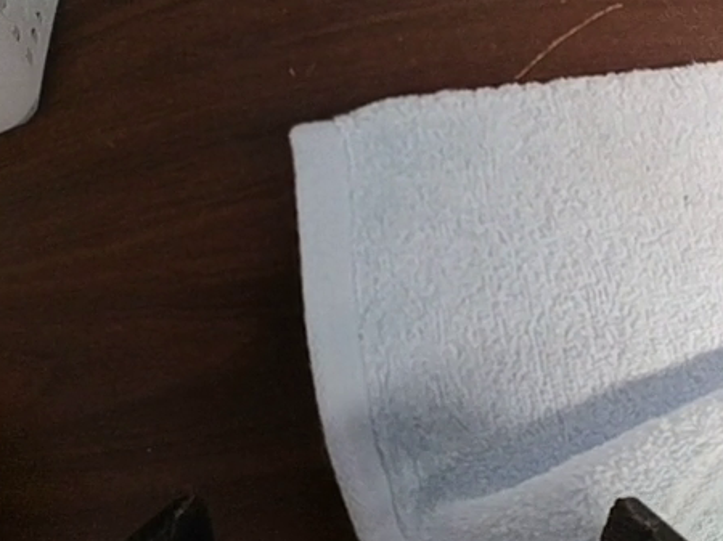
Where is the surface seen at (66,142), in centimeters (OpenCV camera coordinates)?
(-10.8, -4.6, 17.5)

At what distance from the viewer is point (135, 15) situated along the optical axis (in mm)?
187

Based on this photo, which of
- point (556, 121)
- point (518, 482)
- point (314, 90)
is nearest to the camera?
point (518, 482)

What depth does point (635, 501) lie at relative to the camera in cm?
8.4

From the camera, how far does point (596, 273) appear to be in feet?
0.425

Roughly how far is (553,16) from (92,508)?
215mm

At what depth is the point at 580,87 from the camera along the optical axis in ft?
0.460

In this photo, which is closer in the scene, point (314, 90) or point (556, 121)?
point (556, 121)

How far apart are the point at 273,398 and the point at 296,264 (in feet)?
0.123

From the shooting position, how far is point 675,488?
0.114 metres

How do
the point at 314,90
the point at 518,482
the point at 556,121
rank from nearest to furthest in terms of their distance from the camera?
the point at 518,482
the point at 556,121
the point at 314,90

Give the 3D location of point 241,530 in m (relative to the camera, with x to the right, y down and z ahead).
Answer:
(-0.033, 0.070, 0.132)

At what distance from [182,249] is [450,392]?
0.288 feet

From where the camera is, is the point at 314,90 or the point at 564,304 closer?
the point at 564,304

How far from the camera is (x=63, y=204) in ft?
0.549

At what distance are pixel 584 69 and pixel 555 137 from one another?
0.119 ft

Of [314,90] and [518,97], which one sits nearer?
[518,97]

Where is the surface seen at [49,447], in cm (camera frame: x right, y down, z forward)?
(-9.9, 5.6, 14.6)

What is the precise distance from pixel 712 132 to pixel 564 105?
48mm

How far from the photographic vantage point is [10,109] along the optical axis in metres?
0.165

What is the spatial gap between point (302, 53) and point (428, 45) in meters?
0.042

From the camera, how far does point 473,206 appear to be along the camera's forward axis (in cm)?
13.7

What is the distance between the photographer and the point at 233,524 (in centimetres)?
13.3
